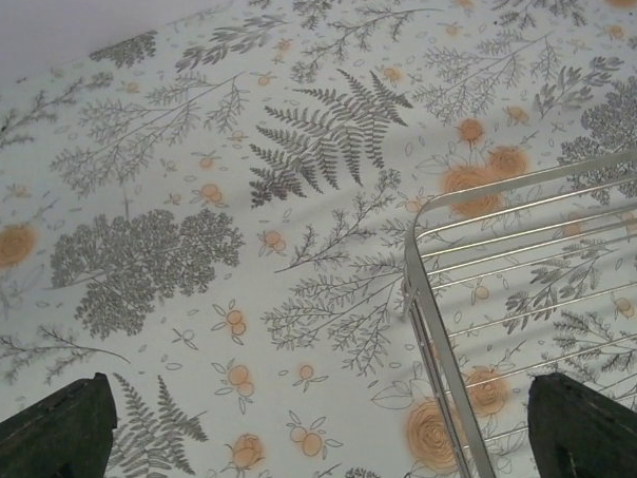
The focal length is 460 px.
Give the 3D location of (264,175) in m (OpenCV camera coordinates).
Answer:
(-0.041, -0.047, 0.341)

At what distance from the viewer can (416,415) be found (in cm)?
28.4

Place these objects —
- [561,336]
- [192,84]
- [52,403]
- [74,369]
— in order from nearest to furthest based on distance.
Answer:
[52,403]
[74,369]
[561,336]
[192,84]

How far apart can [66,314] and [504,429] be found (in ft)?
0.945

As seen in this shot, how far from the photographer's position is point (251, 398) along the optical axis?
28.2 centimetres

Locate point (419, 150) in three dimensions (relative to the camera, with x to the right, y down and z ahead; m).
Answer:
(0.078, -0.069, 0.357)

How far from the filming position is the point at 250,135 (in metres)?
0.354

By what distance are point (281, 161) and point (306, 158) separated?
1.9cm

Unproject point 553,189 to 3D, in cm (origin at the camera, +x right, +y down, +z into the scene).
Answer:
(17.9, -3.8, 35.1)

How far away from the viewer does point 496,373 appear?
11.66 inches

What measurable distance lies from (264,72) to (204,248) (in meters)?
0.162

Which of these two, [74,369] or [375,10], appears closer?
[74,369]

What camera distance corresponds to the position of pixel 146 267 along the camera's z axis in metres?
0.309

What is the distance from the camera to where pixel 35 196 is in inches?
12.78

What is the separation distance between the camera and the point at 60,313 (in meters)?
0.294

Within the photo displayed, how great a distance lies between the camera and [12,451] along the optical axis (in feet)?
0.211

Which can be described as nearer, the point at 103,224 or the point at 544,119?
the point at 103,224

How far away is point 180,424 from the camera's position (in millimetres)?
274

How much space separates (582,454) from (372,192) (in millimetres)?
273

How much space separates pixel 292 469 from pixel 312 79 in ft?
0.949

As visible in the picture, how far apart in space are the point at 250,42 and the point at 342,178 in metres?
0.152

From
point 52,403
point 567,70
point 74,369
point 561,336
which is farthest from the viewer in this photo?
point 567,70

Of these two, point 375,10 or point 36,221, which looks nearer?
point 36,221
